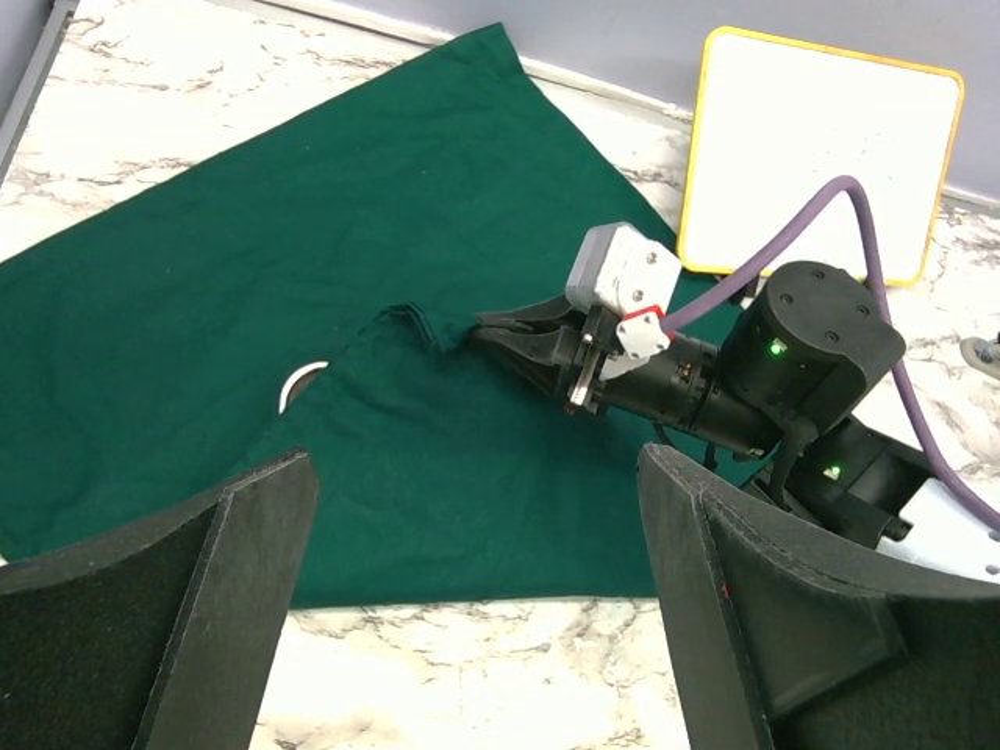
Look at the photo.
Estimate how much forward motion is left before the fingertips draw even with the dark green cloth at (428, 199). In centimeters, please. 40.2 cm
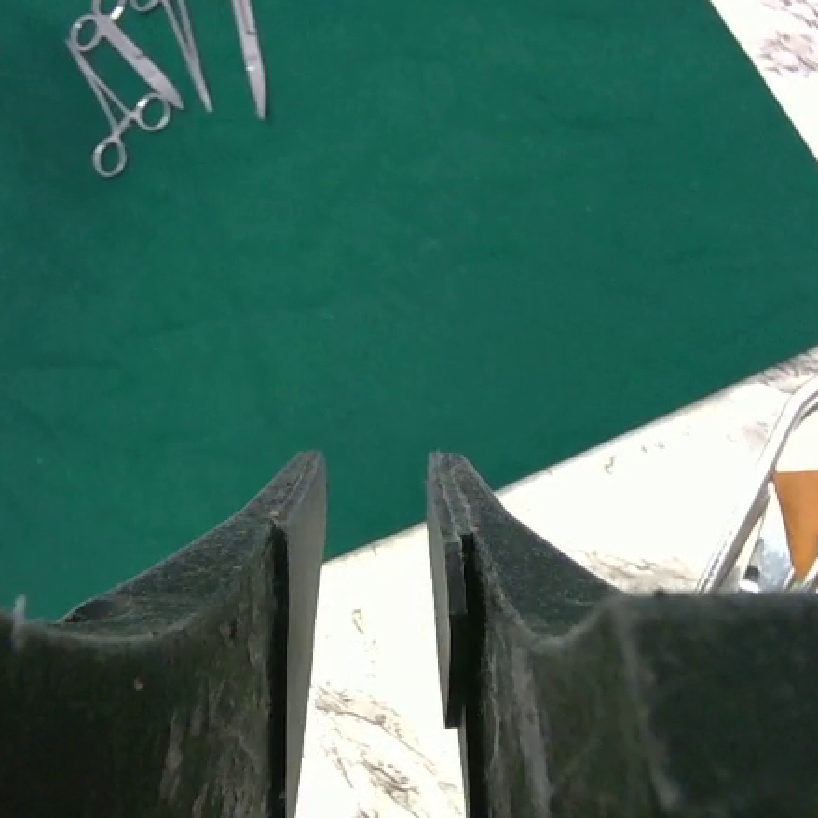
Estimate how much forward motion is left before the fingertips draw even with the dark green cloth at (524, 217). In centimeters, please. 21.8 cm
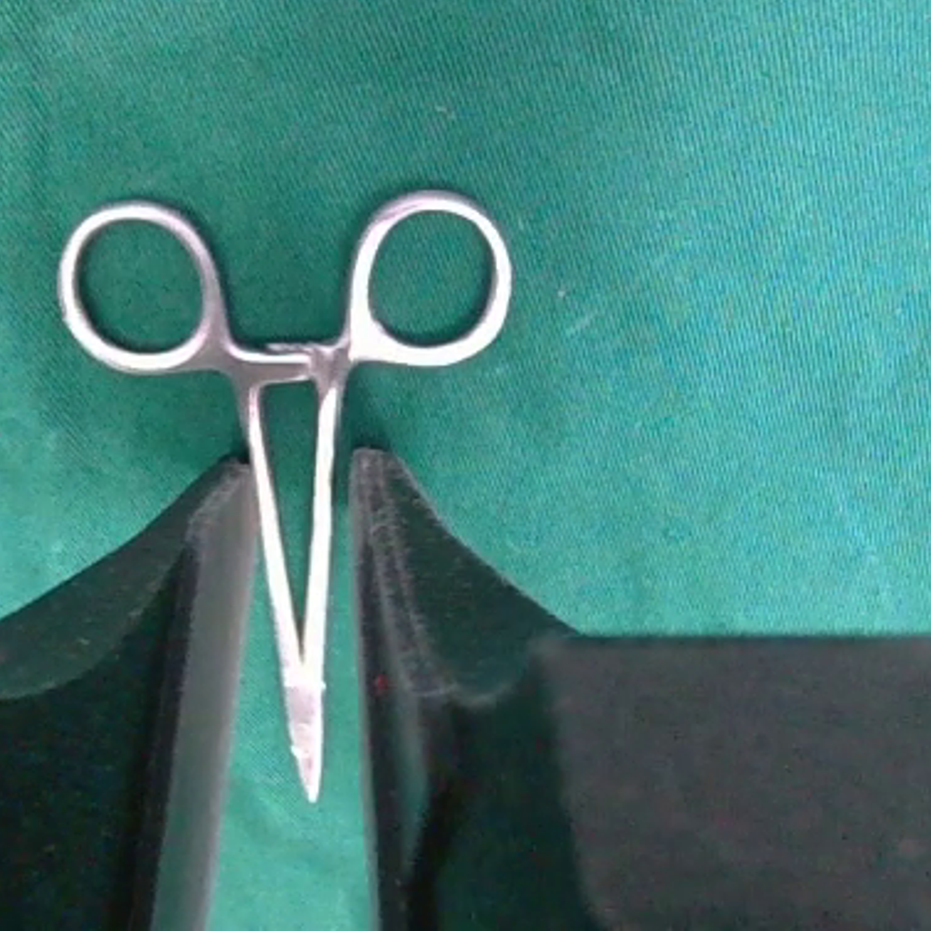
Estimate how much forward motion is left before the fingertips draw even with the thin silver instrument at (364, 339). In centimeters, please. 0.7 cm
